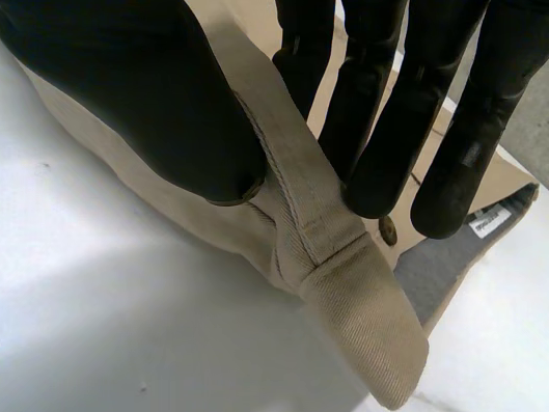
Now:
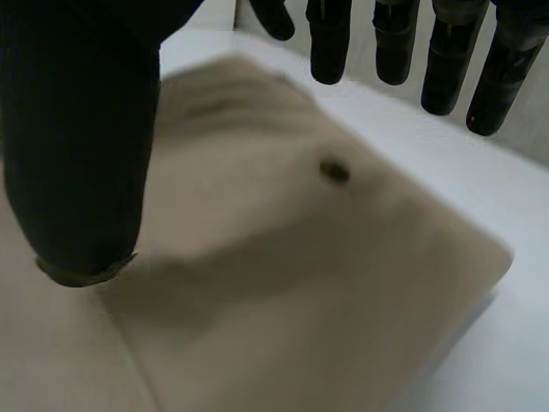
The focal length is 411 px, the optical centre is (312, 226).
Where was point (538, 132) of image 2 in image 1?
[518, 123]
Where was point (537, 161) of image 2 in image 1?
[509, 149]
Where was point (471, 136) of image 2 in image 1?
hidden
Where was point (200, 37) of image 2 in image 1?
out of view
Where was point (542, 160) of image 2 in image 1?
[513, 149]
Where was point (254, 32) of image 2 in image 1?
out of view
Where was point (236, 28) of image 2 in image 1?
out of view
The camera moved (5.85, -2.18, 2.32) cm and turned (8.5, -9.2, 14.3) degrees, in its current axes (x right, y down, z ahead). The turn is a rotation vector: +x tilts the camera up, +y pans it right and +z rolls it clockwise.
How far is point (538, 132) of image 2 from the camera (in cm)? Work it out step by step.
Match in image 1: (518, 123)
Lens distortion: small
Without the rotation = (518, 123) rotated by (-8.5, 9.2, -14.3) degrees = (571, 121)
Parallax in x = 571 - 538 = 33 px
Pixels from centre = 571 - 312 = 259 px
Depth = (focal length · move right - pixels from centre · move ahead) / parallax = (411 · 5.85 - 259 · 2.32) / 33 = (2404.35 - 600.88) / 33 = 1803.47 / 33 = 54.7 cm
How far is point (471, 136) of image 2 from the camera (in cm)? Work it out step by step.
Match in image 1: hidden, so can't triangulate
Estimated depth ≈ 59.8 cm
